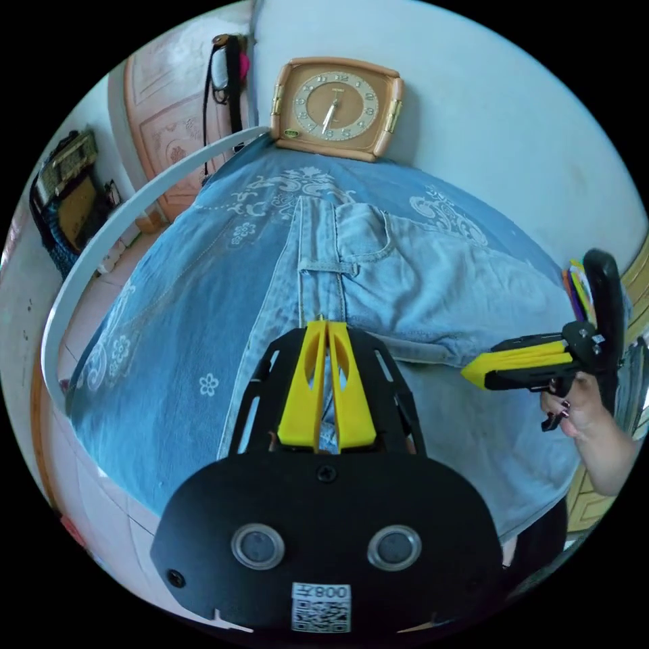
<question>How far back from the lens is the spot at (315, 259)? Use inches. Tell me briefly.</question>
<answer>It's roughly 10.0in from the lens.</answer>
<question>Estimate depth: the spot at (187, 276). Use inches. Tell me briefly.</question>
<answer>Estimated at 9.5in.</answer>
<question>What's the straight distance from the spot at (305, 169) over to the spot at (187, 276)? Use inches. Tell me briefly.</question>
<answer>Around 17.6in.</answer>
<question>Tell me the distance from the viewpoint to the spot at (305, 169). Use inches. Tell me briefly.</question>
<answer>Its depth is about 16.8in.</answer>
